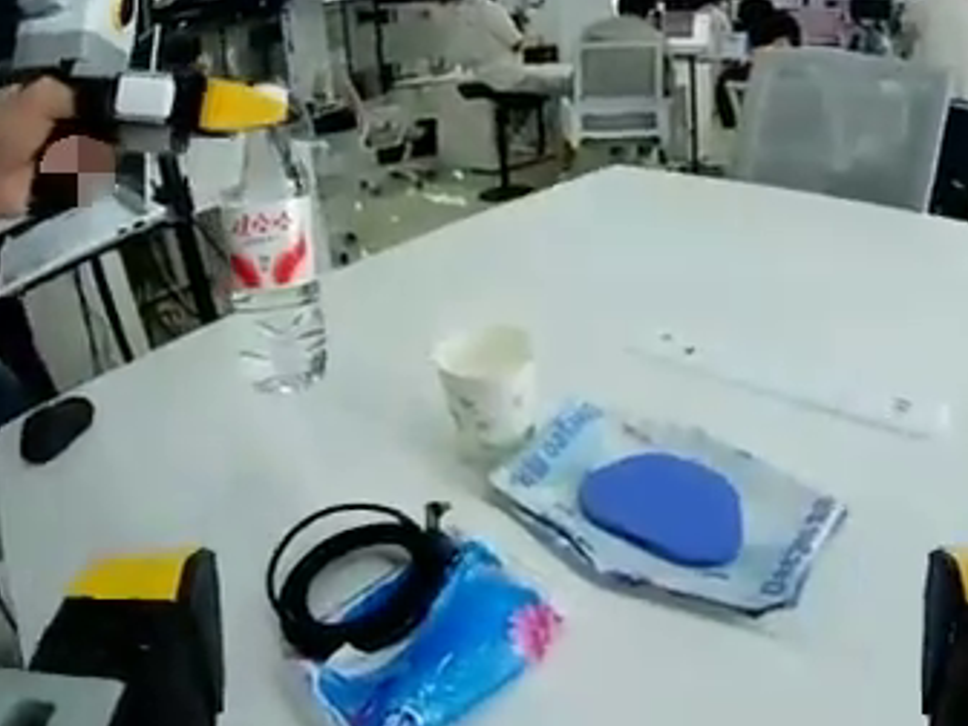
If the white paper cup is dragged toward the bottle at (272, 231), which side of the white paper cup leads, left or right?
left
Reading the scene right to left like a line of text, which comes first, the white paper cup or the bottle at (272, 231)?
the white paper cup
